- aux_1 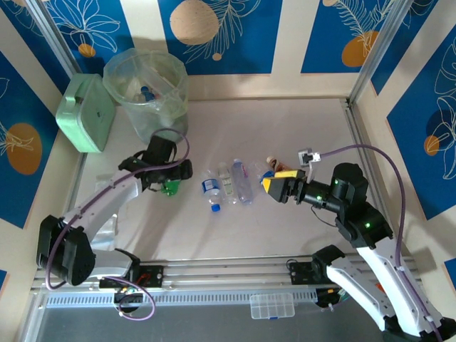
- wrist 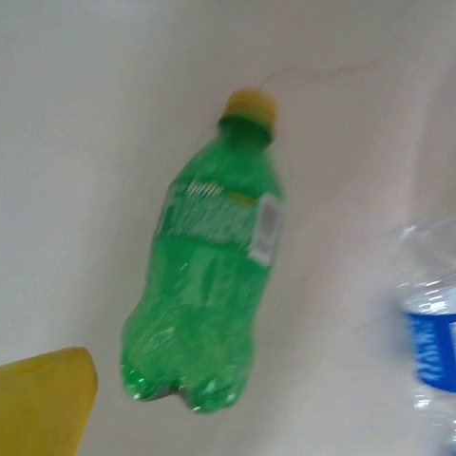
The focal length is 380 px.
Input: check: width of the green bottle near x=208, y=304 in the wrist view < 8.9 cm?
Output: Yes
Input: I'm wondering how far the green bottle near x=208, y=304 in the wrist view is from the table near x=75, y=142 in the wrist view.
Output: 13.2 cm
